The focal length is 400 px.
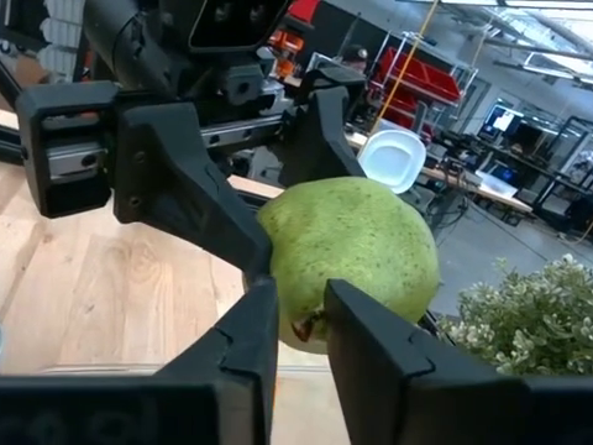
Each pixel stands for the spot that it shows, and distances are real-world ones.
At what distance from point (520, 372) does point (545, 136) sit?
534.6 cm

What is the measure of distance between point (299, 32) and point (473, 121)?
3.499 metres

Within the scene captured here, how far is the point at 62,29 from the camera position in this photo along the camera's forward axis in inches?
83.10

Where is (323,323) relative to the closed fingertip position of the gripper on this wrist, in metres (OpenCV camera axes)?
(0.008, 0.013, 0.017)

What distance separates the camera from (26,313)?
0.305 meters

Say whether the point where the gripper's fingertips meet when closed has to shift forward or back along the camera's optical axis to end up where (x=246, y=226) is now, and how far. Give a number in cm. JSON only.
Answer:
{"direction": "forward", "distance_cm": 3.8}

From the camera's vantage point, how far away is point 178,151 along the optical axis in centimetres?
14.9

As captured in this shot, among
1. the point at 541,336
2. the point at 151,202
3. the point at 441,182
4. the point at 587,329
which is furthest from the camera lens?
the point at 441,182

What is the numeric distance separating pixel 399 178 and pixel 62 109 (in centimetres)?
225.7

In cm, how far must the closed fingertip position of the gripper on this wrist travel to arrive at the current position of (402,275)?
4.6

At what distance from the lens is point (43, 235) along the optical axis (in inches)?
15.49

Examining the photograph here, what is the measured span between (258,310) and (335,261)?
55 mm

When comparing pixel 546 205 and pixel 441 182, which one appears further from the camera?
pixel 546 205

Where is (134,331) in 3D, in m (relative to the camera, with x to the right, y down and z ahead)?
(-0.143, 0.096, 0.338)

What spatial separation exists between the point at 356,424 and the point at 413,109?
479.5cm

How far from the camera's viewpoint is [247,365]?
60mm

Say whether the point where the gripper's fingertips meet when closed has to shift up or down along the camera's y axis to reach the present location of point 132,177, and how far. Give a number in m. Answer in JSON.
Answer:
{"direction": "up", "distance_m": 0.037}

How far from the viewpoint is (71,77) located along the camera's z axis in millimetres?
2226

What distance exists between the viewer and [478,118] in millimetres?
4857

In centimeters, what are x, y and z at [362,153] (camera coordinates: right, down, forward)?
(34.4, -36.3, 216.1)

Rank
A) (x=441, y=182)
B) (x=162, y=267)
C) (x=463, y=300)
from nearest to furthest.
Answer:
(x=463, y=300), (x=162, y=267), (x=441, y=182)

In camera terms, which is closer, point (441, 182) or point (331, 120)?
point (331, 120)

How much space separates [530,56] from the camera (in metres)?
4.781

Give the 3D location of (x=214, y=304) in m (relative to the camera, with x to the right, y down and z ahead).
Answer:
(-0.088, 0.087, 0.416)

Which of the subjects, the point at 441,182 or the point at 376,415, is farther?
the point at 441,182

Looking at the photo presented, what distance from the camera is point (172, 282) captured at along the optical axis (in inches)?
16.51

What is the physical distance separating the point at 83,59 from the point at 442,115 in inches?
152.01
